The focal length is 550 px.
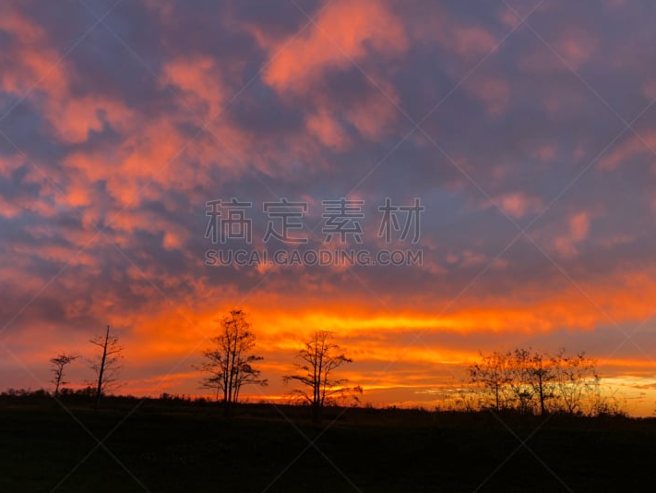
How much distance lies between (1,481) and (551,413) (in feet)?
94.7

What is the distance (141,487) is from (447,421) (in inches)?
807

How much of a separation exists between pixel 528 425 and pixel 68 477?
23413 mm

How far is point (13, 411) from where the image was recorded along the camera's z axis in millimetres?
46173

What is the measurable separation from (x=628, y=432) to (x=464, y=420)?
9.93 meters

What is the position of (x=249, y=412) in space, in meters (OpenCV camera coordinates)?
(-7.81, 16.36, 55.07)

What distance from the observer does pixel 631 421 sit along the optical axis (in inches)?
1283

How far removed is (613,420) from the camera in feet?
107

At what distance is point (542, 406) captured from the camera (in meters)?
34.8

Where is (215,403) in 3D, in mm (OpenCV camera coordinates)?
(-13252, 18390, 65045)

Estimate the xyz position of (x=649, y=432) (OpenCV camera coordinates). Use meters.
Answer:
(15.48, 8.94, 27.35)

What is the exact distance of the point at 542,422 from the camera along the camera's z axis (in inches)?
1263

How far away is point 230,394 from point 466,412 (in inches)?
747

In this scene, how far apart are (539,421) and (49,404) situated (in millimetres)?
50622

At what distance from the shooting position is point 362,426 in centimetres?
3512

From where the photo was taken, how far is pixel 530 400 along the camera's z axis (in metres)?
35.4

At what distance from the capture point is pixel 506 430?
1154 inches

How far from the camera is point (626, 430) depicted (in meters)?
28.1
